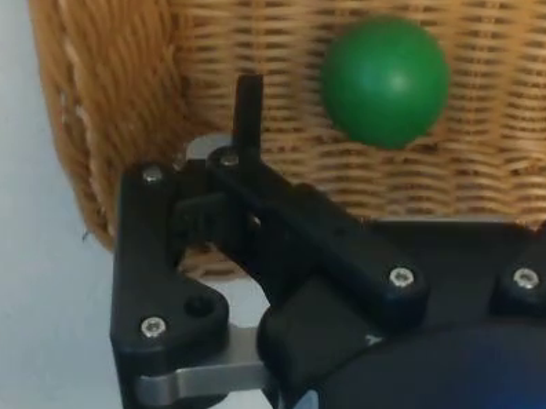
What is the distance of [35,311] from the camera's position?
16.18 inches

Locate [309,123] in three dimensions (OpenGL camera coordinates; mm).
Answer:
(14, 31, -322)

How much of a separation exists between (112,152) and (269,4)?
0.243ft

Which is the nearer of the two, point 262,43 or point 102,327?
point 262,43

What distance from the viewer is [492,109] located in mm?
318

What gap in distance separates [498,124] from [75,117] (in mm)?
160

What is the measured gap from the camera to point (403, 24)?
0.907 ft

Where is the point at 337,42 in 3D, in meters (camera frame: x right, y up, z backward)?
(0.022, 0.055, -0.282)

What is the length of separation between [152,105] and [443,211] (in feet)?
0.384

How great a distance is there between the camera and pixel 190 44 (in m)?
0.301

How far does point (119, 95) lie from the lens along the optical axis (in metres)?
0.277

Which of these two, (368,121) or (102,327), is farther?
(102,327)

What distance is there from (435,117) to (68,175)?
0.125 metres

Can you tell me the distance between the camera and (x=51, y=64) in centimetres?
25.1

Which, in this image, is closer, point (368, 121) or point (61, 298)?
point (368, 121)

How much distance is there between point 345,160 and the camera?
32.6cm

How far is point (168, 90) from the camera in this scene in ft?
1.006

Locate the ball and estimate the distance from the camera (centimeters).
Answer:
(385, 81), 27.0 centimeters
